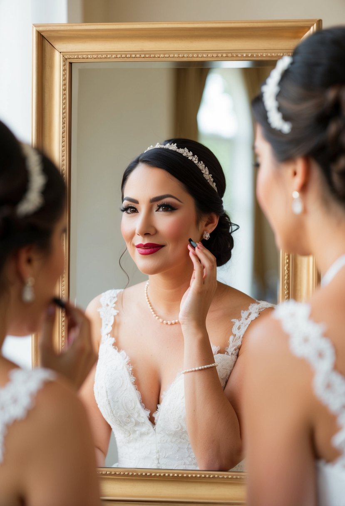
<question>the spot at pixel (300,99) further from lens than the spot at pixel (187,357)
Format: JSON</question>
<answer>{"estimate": false}</answer>
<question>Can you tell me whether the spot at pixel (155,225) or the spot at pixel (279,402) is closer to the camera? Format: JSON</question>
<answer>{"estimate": "spot at pixel (279,402)"}</answer>
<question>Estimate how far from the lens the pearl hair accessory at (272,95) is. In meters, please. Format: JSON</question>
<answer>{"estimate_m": 1.24}</answer>
